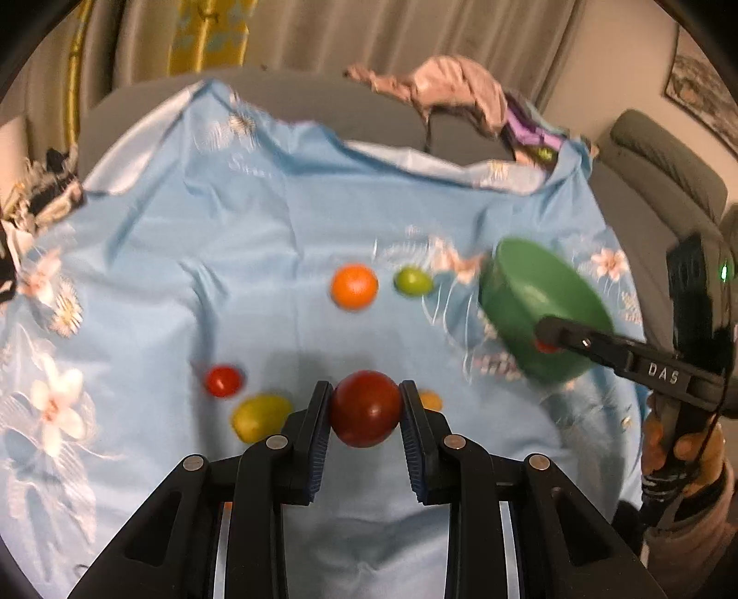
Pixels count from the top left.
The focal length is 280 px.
Q: Sorting the orange fruit near 354,285 and the small red tomato near 367,400 by pixel row counted from the top, smallest first, which ends up first in the list: the small red tomato near 367,400 or the orange fruit near 354,285?
A: the orange fruit
Q: Cropping in from just one edge, from which edge, bottom or top, would the orange fruit near 354,285 survive longer than the small red tomato near 367,400?
A: bottom
Q: Which of the orange fruit near 354,285 or the small red tomato near 367,400 could a straight wire from the camera reach using the shorter length?
A: the small red tomato
Q: Using a heat-style depth colormap where near is light and far is dark, would the small red tomato near 367,400 or the orange fruit near 354,285 be the darker patch? Answer the small red tomato near 367,400 or the orange fruit near 354,285.
A: the orange fruit
